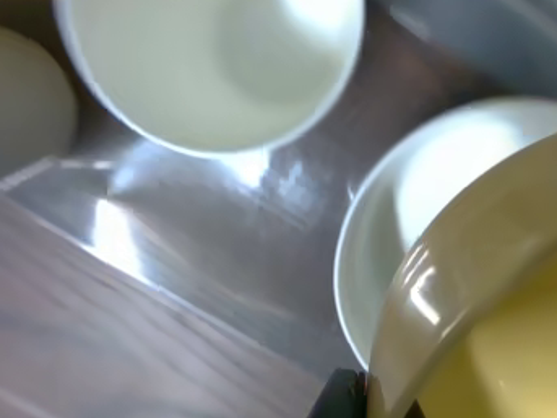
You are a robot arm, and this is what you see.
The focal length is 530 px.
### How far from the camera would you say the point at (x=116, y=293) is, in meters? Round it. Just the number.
0.26

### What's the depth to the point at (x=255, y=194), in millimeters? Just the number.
235

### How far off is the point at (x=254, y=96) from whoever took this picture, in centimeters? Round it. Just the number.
22

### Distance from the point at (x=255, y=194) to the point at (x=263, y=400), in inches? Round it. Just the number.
4

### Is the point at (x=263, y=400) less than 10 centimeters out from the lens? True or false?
false

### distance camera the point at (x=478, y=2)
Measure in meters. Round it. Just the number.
0.20

